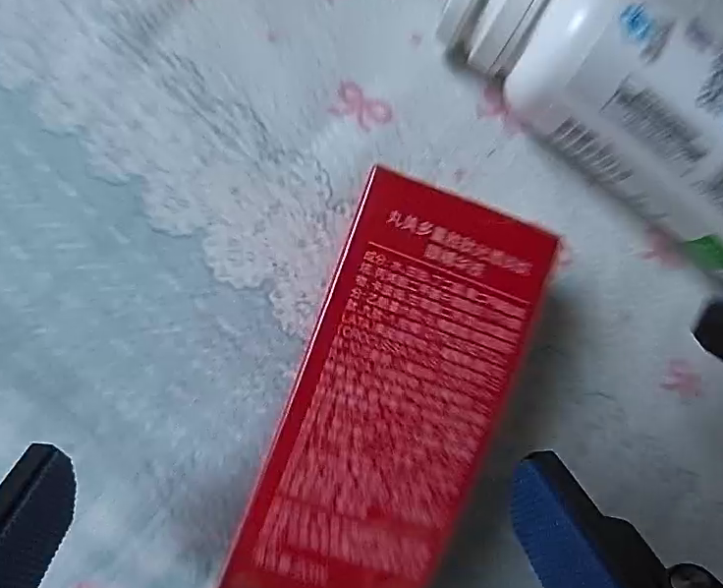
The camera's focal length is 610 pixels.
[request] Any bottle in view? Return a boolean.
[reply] True
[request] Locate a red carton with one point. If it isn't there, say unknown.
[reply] (x=380, y=419)
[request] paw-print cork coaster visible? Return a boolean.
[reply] False
